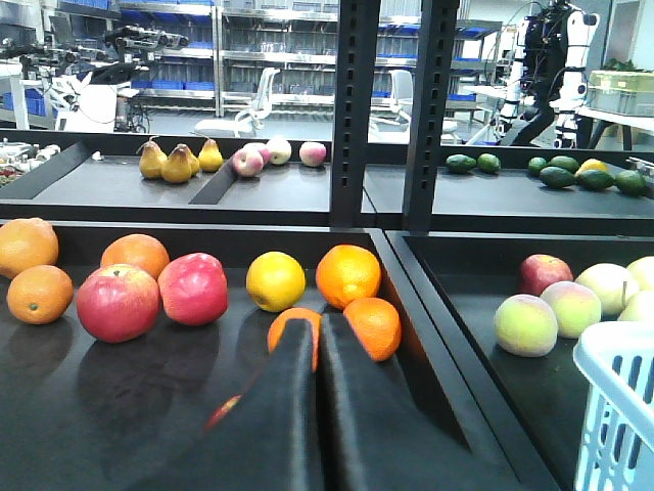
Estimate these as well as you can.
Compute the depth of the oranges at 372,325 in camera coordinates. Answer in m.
0.590 m
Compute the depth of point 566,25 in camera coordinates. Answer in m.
2.344 m
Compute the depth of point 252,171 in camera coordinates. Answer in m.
1.418 m
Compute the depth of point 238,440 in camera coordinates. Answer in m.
0.069 m
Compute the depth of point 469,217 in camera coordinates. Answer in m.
0.950 m
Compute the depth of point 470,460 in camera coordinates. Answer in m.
0.066 m
